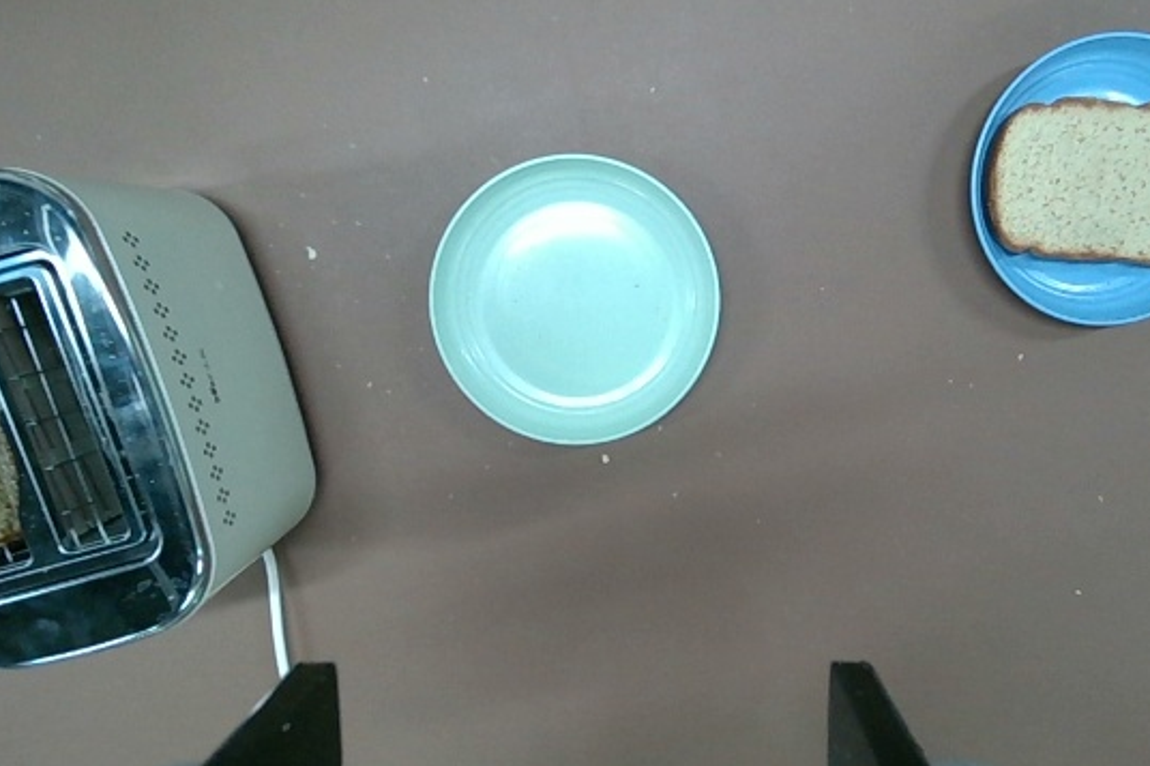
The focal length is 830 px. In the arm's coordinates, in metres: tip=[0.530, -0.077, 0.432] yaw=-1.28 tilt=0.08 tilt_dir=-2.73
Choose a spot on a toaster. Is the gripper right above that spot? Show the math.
Toaster: at (110, 325)
Spot straight below the gripper: (619, 350)
Gap right in the picture ≈ -0.249 m
Gap up in the picture ≈ 0.044 m
Picture right, in the arm's axes = (cos(yaw), sin(yaw)) = (cos(-1.28), sin(-1.28)) = (0.287, -0.958)
Picture up, in the arm's axes = (-sin(yaw), cos(yaw)) = (0.958, 0.287)
Move = gap right * picture right + gap up * picture up = -0.249 * (0.287, -0.958) + 0.044 * (0.958, 0.287) = (-0.029, 0.251) m
Goal = tip + move = (0.530, -0.077) + (-0.029, 0.251) = (0.501, 0.174) m
Length of the move = sqrt((-0.029)^2 + 0.251^2) = 0.253 m
Lined up (within 0.02 m)? 0.253 >= 0.02, so no
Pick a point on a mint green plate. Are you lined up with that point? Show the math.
Mint green plate: at (573, 297)
Spot straight below the gripper: (619, 350)
Gap right in the picture ≈ -0.031 m
Gap up in the picture ≈ 0.039 m
Picture right, in the arm's axes = (cos(yaw), sin(yaw)) = (cos(-1.28), sin(-1.28)) = (0.287, -0.958)
Picture up, in the arm's axes = (-sin(yaw), cos(yaw)) = (0.958, 0.287)
Move = gap right * picture right + gap up * picture up = -0.031 * (0.287, -0.958) + 0.039 * (0.958, 0.287) = (0.028, 0.041) m
Goal = tip + move = (0.530, -0.077) + (0.028, 0.041) = (0.558, -0.036) m
Length of the move = sqrt(0.028^2 + 0.041^2) = 0.050 m
Lined up (within 0.02 m)? 0.050 >= 0.02, so no
